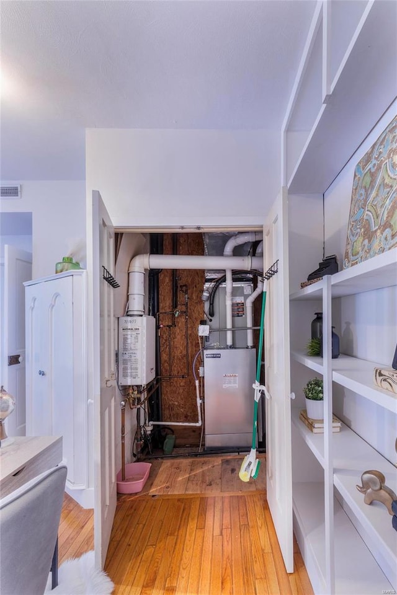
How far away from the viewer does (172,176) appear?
194cm

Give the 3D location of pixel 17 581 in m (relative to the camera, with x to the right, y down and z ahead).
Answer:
(-0.51, 0.80, 0.74)

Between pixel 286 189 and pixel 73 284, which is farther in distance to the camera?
pixel 73 284

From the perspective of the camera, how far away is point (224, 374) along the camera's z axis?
2.90 metres

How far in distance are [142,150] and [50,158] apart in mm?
901

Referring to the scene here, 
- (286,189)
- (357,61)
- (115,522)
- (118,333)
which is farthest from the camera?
(118,333)

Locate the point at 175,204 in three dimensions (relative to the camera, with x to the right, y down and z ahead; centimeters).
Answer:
(-17, -69, 194)

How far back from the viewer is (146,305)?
10.5 feet

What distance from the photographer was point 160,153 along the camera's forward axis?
1.95 meters

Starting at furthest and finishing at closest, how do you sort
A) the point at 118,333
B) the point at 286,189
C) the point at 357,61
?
the point at 118,333, the point at 286,189, the point at 357,61

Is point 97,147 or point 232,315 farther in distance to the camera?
point 232,315

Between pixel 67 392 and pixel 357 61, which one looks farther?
pixel 67 392

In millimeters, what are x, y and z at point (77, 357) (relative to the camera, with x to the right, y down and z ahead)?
(-923, 463, 2008)

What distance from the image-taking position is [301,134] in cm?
187

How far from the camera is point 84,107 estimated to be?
68.0 inches

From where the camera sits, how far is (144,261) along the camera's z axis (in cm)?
261

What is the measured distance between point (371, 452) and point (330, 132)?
1.58 metres

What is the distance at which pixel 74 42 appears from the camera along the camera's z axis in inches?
51.1

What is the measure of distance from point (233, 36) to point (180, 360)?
292cm

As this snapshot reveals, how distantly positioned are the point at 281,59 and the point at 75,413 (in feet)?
8.60

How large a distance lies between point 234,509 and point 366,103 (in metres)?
2.55

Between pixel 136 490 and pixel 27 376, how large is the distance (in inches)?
51.8

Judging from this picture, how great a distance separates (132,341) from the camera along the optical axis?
237cm
